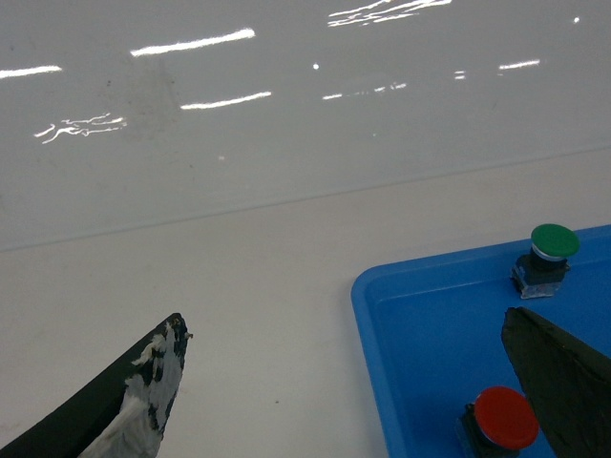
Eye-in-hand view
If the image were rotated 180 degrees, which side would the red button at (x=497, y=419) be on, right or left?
Left
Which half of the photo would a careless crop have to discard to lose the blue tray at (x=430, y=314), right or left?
Right
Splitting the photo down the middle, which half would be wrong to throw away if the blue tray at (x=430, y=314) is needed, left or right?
Right
